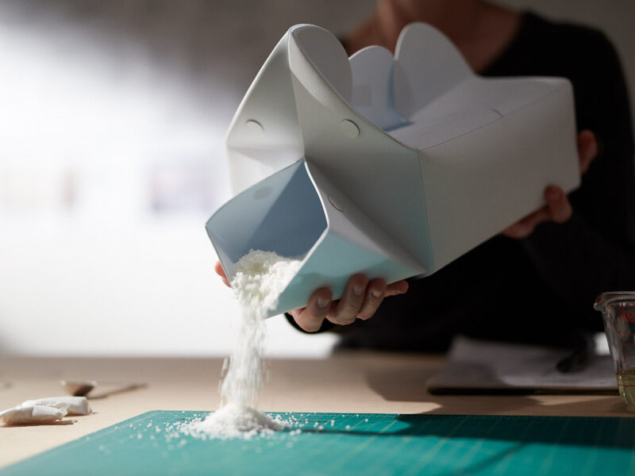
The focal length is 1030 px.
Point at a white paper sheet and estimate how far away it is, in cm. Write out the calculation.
Pixel: (517, 369)
Endpoints: (434, 375), (613, 374)
Size in pixels = sqrt((613 - 434)**2 + (375 - 374)**2) = 179 px
Physical size ~ 21.9 cm
Distance = focal length * physical size / size in pixels = 1030 * 21.9 / 179 = 126.0 cm
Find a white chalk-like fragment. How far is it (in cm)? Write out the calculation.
Pixel: (63, 404)
Endpoints: (23, 401), (90, 407)
Size in pixels = sqrt((90 - 23)**2 + (407 - 401)**2) = 67 px
Physical size ~ 7.1 cm
Distance = focal length * physical size / size in pixels = 1030 * 7.1 / 67 = 109.1 cm
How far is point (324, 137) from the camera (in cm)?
104.2
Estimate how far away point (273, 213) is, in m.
1.07
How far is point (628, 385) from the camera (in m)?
1.03
